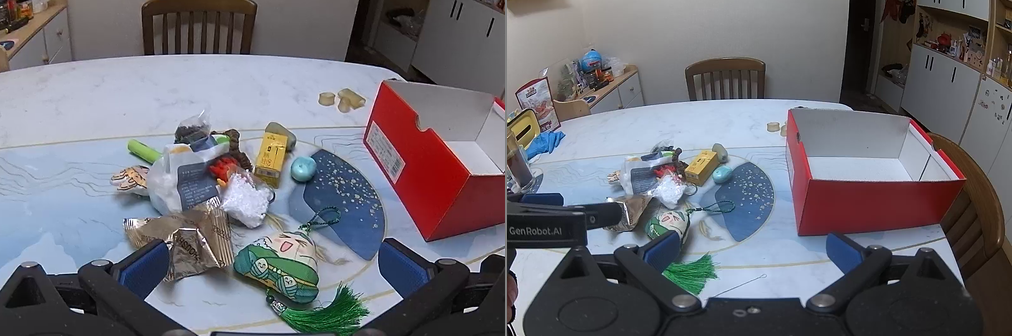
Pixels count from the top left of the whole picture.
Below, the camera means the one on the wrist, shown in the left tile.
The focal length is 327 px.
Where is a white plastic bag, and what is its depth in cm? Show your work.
Location: (182, 179)
Endpoints: (186, 145), (189, 208)
Apparent span = √((189 − 186)² + (208 − 145)²) = 63 px
Real span ≈ 6.4 cm
Depth = focal length × real span ÷ apparent span = 327 × 6.4 ÷ 63 = 33.2 cm
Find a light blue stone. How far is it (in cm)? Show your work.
Location: (304, 168)
Endpoints: (302, 183), (304, 157)
Apparent span = √((304 − 302)² + (183 − 157)²) = 26 px
Real span ≈ 3.4 cm
Depth = focal length × real span ÷ apparent span = 327 × 3.4 ÷ 26 = 42.8 cm
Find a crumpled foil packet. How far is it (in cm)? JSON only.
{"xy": [187, 240], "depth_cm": 27.4}
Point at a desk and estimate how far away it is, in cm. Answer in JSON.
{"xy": [61, 101], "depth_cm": 48.3}
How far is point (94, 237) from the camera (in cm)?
29.8
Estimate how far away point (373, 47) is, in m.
3.121
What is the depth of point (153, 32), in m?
1.116
